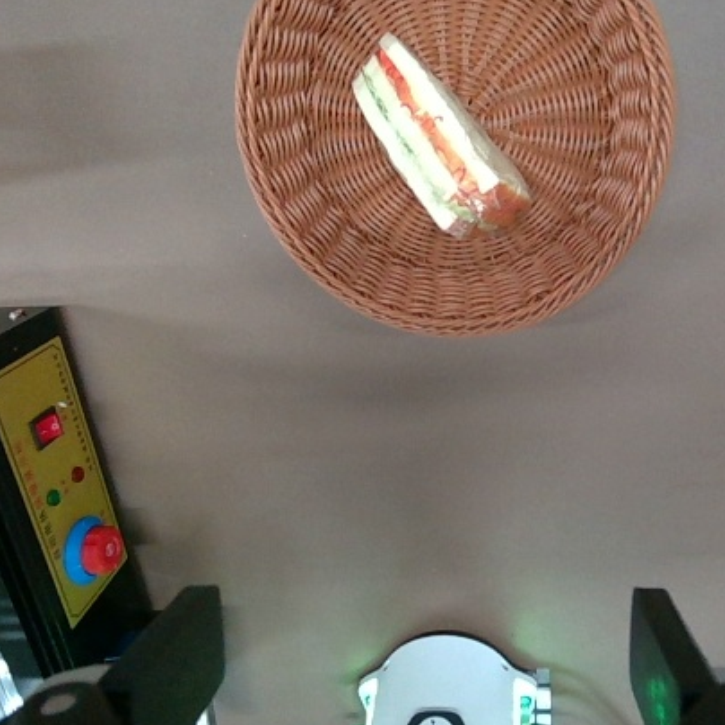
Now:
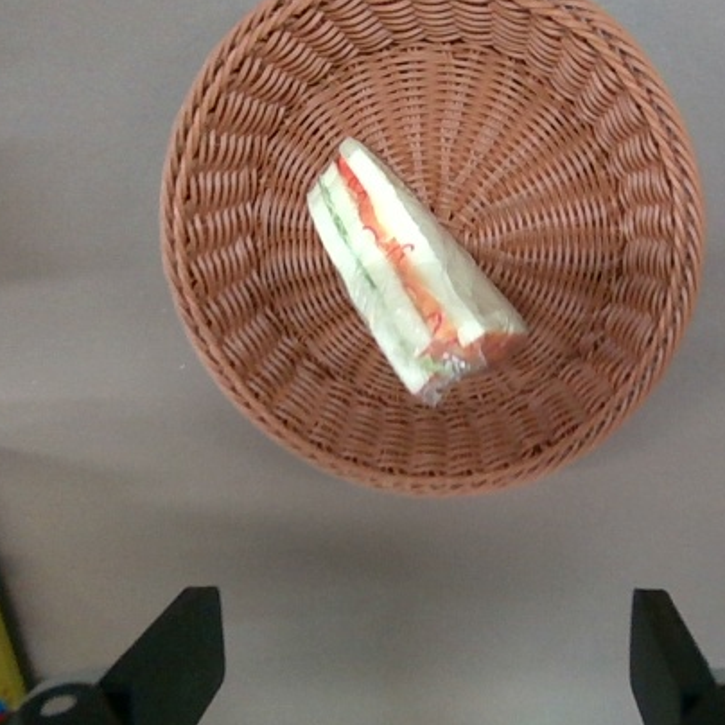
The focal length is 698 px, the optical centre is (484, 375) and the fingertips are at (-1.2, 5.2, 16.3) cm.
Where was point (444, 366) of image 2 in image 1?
[467, 209]
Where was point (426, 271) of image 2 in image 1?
[452, 136]
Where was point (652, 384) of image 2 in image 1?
[632, 240]
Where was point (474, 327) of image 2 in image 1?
[492, 178]
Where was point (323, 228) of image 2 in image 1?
[367, 108]
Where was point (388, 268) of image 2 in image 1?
[422, 135]
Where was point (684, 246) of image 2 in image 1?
[658, 123]
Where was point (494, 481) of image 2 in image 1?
[504, 323]
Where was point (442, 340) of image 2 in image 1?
[466, 188]
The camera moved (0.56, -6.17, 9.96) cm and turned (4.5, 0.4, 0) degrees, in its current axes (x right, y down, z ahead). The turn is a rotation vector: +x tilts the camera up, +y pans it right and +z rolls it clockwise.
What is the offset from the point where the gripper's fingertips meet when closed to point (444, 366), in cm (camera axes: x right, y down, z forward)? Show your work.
Same point in image 1: (467, 209)
Lens distortion: small
With the camera's turn undone = (467, 209) rotated by (-4.5, -0.4, 0) degrees = (462, 266)
Shift in y = 266 - 366 = -100 px
Pixels from centre = 266 - 375 = -109 px
Depth = (focal length · move down - pixels from centre · move ahead) / shift = (698 · (-6.17) - (-109) · 9.96) / (-100) = (-4306.66 - (-1085.64)) / (-100) = -3221.02 / (-100) = 32.2 cm
Right of the camera = (x - centre x) · depth / focal length = (444 - 484) · 32.2 / 698 = -1.8 cm
Down from the camera = (y - centre y) · depth / focal length = (366 - 375) · 32.2 / 698 = -0.4 cm
From the fingertips = (right, down, depth) - fingertips = (-1.8, -0.4, 32.2) - (-1.2, 5.2, 16.3) = (-0.6, -5.6, 15.9) cm
Between the fingers? no
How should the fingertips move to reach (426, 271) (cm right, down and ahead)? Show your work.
Same point in image 1: (452, 136)
Lens distortion: small
With the camera's turn undone = (452, 136) rotated by (-4.5, -0.4, 0) degrees = (448, 196)
Shift in y = 196 - 271 = -75 px
Pixels from centre = 196 - 375 = -179 px
Depth = (focal length · move down - pixels from centre · move ahead) / shift = (698 · (-6.17) - (-179) · 9.96) / (-75) = (-4306.66 - (-1782.84)) / (-75) = -2523.82 / (-75) = 33.7 cm
Right of the camera = (x - centre x) · depth / focal length = (426 - 484) · 33.7 / 698 = -2.8 cm
Down from the camera = (y - centre y) · depth / focal length = (271 - 375) · 33.7 / 698 = -5.0 cm
From the fingertips = (right, down, depth) - fingertips = (-2.8, -5.0, 33.7) - (-1.2, 5.2, 16.3) = (-1.6, -10.2, 17.4) cm
Between the fingers? no
